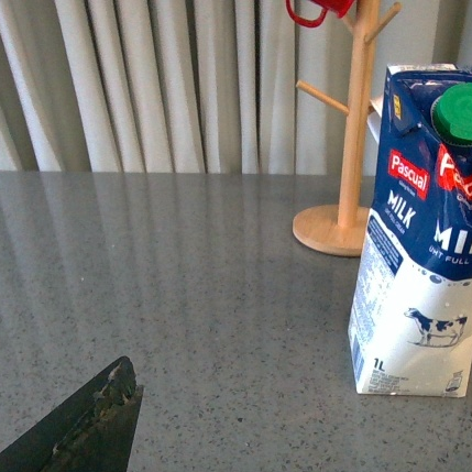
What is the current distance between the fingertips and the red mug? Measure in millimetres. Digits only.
414
